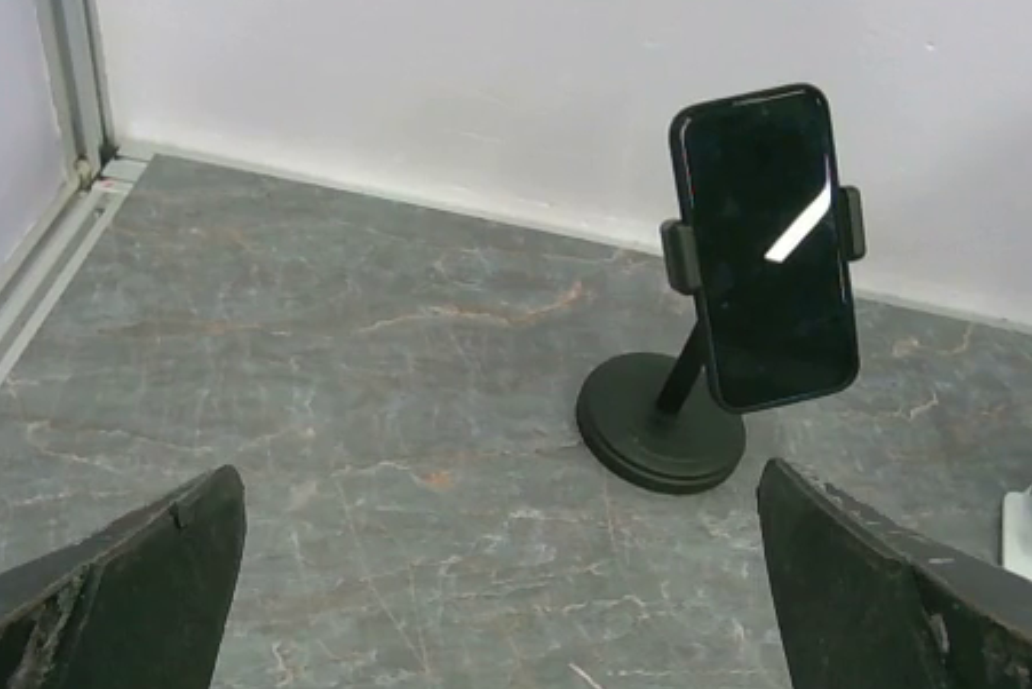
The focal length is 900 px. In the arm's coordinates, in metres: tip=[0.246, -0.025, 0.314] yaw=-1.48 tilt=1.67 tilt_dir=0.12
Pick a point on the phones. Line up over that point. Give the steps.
Phones: pixel (769, 259)
Going straight down, the gripper lands: below the image
Gap right in the image: about 0.148 m
Gap up in the image: about 0.252 m
Image right, in the arm's axes = (cos(yaw), sin(yaw)) = (cos(-1.48), sin(-1.48)) = (0.091, -0.996)
Image up, in the arm's axes = (-sin(yaw), cos(yaw)) = (0.996, 0.091)
Move = gap right * image right + gap up * image up = 0.148 * (0.091, -0.996) + 0.252 * (0.996, 0.091) = (0.264, -0.124) m
Goal = tip + move = (0.246, -0.025) + (0.264, -0.124) = (0.510, -0.149) m
Length of the move = sqrt(0.264^2 + (-0.124)^2) = 0.292 m
Lined up before moving (within 0.02 m)? 0.292 >= 0.02, so no
